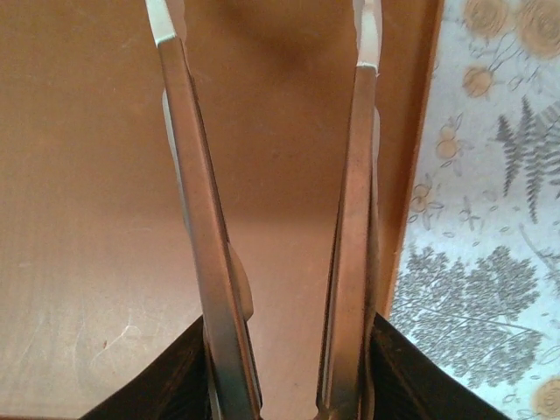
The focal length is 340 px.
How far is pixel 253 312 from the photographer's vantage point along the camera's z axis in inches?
7.29

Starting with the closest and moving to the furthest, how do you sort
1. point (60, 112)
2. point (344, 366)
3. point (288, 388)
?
1. point (344, 366)
2. point (60, 112)
3. point (288, 388)

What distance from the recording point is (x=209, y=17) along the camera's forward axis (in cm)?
17.0

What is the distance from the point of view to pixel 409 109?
0.621ft

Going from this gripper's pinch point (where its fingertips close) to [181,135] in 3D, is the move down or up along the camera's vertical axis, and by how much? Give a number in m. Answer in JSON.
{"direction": "up", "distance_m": 0.051}

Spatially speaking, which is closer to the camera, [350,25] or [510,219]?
[350,25]

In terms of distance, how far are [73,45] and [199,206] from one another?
0.460 ft

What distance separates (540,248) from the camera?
0.702ft

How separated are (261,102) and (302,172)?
42 millimetres

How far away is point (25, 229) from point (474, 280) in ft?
0.821

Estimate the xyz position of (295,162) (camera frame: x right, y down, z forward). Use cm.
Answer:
(0.7, -2.7, 18.2)

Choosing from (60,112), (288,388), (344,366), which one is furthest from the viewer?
(288,388)

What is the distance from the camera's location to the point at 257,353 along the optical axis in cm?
18.7

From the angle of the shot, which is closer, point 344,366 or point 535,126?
point 344,366

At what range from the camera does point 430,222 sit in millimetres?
202

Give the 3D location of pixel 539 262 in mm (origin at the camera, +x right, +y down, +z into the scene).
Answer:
(164, 32, 215)

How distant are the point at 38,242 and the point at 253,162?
0.114 m

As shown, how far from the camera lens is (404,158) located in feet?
0.620

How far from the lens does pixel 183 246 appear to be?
0.177 m

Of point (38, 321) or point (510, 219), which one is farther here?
point (510, 219)

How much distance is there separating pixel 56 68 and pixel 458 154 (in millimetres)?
219

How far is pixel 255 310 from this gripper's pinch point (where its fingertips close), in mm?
93

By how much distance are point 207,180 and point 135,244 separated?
111mm

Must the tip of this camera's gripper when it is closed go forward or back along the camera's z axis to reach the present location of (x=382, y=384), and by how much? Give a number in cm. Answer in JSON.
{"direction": "back", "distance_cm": 1.8}

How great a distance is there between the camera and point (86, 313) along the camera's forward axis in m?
0.172

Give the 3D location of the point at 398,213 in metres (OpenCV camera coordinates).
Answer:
(0.065, 0.000, 0.189)

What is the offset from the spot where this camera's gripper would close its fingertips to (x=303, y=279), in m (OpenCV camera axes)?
(0.010, 0.004, 0.092)
